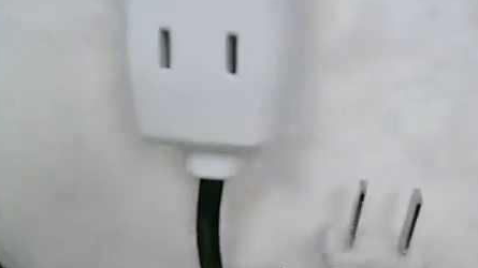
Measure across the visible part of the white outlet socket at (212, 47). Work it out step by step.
Actual span ~ 3.5 cm
Edges: (127, 47), (287, 47)
Apparent span = 287 - 127 = 160 px
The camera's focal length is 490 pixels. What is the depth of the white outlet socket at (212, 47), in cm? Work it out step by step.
Depth = focal length * actual span / apparent span = 490 * 3.5 / 160 = 10.7 cm
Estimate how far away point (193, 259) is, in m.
0.132
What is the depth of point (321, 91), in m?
0.112
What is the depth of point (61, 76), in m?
0.113
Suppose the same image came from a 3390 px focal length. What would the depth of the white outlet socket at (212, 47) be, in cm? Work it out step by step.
Depth = focal length * actual span / apparent span = 3390 * 3.5 / 160 = 74.2 cm
